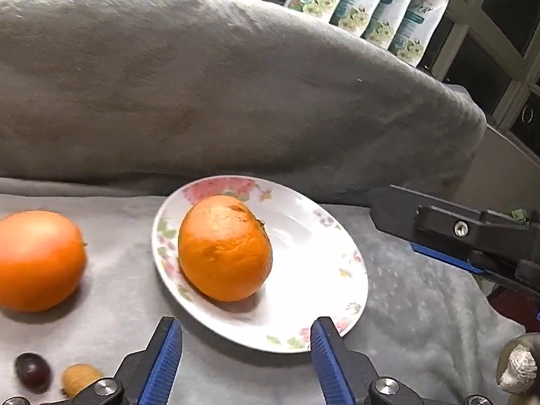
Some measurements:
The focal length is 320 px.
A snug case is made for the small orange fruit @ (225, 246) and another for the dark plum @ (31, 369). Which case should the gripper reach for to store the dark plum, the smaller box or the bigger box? the smaller box
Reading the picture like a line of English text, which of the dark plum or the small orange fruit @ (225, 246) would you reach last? the small orange fruit
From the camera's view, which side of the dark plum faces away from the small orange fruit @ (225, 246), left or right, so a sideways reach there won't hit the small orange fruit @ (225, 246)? left
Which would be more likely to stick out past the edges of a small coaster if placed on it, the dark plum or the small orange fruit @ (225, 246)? the small orange fruit
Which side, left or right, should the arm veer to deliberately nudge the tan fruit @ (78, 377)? left
